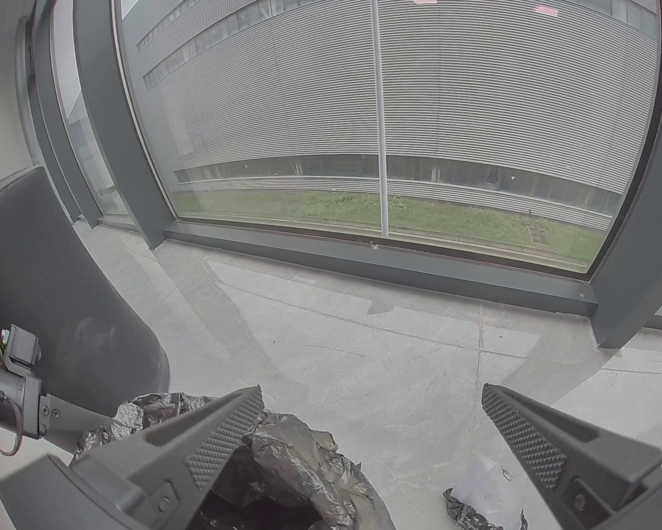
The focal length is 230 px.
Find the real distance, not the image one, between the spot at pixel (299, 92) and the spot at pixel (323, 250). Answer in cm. 35.3 cm
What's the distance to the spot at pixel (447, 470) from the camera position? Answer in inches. 8.9 in
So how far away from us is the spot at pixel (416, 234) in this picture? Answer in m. 0.504 m
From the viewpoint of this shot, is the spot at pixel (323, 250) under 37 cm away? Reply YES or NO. NO
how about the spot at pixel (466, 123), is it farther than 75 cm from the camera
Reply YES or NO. NO
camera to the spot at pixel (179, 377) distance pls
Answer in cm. 41.4 cm
